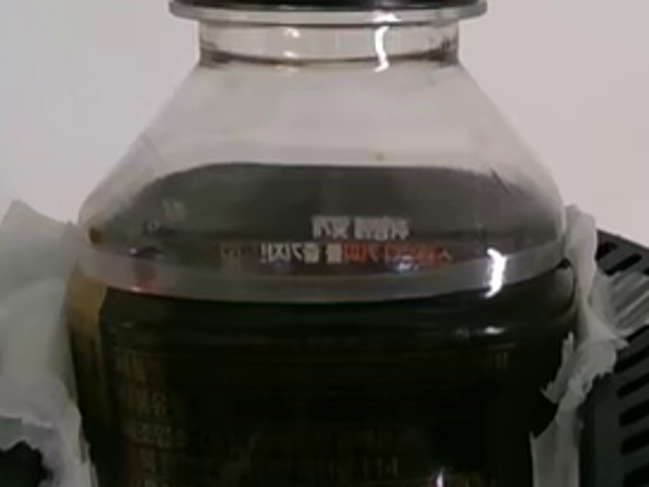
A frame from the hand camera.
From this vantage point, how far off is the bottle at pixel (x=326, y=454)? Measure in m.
0.093 metres from the camera.

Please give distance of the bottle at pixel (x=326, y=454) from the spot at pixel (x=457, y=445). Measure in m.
They're about 0.013 metres apart.

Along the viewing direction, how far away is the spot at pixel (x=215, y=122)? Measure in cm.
Maybe 10.4 centimetres.

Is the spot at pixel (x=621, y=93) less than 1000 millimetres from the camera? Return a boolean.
true

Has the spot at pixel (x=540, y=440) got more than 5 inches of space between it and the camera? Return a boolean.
false

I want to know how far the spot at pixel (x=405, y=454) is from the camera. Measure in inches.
Roughly 3.7 inches.

